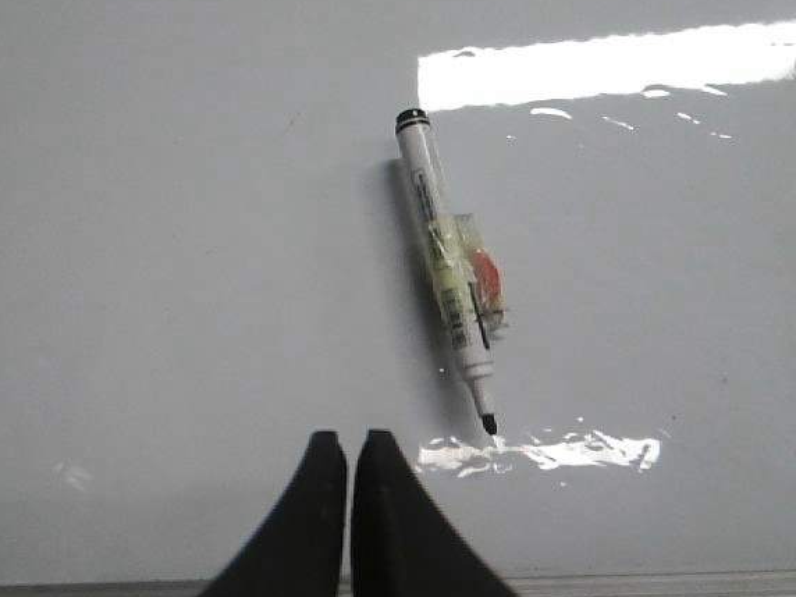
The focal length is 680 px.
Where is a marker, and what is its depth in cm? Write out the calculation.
Pixel: (448, 265)
Edges: (405, 111), (494, 433)
Size in pixels = √((494 - 405)² + (433 - 111)²) = 334 px
Physical size ≈ 13.7 cm
Depth = focal length × physical size / size in pixels = 680 × 13.7 / 334 = 27.9 cm
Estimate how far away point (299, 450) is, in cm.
28.1
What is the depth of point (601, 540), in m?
0.27
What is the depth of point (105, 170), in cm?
31.9
